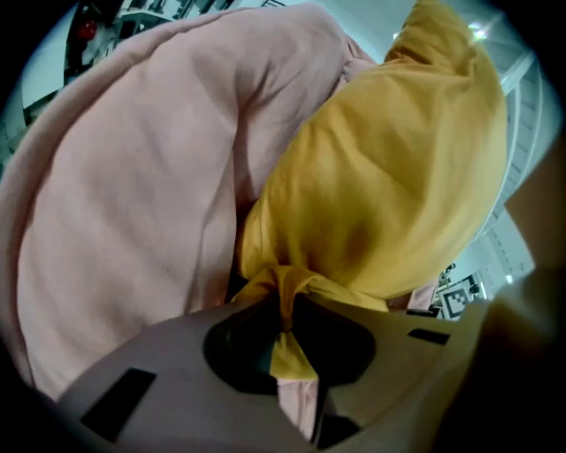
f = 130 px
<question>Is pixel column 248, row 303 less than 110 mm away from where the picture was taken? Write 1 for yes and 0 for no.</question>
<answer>1</answer>
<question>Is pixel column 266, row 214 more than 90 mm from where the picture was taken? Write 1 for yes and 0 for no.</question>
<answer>1</answer>
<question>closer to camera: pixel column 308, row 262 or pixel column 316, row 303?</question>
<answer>pixel column 316, row 303</answer>
